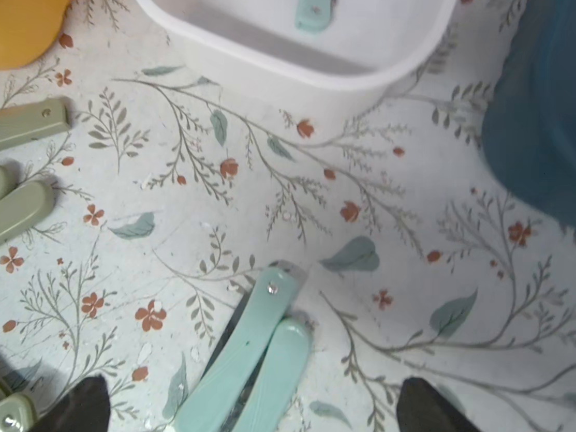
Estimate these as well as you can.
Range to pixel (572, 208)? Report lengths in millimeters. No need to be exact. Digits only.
187
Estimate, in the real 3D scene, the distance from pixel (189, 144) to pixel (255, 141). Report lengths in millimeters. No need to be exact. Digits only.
43
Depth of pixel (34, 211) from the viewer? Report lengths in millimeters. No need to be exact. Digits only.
194
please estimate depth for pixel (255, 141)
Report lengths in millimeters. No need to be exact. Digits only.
220
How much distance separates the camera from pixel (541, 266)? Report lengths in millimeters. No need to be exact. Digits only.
217
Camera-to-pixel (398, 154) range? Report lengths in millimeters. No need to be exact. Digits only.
223
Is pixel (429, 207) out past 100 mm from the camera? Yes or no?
Yes
